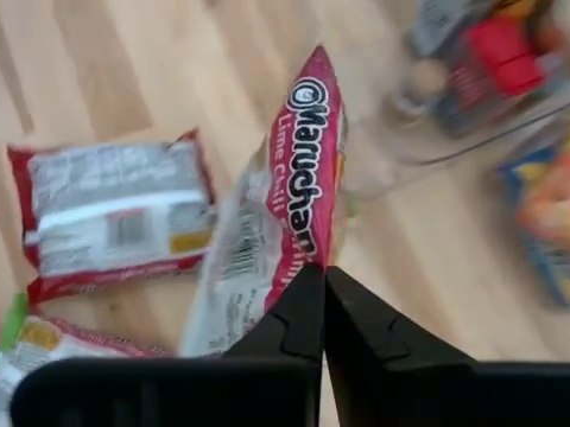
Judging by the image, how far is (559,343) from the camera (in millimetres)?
335

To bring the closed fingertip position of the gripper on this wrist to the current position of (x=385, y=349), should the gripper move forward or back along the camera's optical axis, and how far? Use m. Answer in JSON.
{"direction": "back", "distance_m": 0.048}

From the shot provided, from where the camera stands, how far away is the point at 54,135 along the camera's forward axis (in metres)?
0.32

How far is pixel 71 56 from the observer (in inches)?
13.39

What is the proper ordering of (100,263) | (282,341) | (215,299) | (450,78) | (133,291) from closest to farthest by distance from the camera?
(282,341) < (215,299) < (100,263) < (133,291) < (450,78)

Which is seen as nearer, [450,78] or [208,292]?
[208,292]

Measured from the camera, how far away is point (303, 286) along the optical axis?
0.09 meters

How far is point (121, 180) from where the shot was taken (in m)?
0.28

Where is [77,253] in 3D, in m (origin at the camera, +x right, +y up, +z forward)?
(-0.141, -0.027, 0.262)

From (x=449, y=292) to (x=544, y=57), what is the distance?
206 mm

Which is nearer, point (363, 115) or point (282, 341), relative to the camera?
point (282, 341)

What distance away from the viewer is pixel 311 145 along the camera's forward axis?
0.12 metres

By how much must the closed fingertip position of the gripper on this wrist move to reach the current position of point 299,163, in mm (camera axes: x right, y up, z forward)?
(-7, 35, 12)

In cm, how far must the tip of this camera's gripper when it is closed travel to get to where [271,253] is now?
2.0

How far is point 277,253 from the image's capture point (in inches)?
4.65

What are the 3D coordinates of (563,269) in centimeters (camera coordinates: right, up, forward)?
(22.9, -4.6, 31.2)

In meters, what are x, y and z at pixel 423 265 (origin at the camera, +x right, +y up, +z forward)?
(0.121, -0.045, 0.336)

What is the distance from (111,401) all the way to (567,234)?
35.0 centimetres

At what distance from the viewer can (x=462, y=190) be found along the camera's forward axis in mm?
361

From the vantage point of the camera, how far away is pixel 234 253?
0.432 feet

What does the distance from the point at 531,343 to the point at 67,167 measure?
0.40 m

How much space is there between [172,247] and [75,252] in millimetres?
64

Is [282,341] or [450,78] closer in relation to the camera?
[282,341]

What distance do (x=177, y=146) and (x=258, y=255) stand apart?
0.20m

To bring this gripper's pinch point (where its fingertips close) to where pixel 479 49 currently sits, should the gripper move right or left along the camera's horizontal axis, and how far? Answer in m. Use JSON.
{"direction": "right", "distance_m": 0.142}

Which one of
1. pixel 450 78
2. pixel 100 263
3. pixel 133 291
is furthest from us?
pixel 450 78

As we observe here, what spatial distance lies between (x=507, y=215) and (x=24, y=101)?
0.44 m
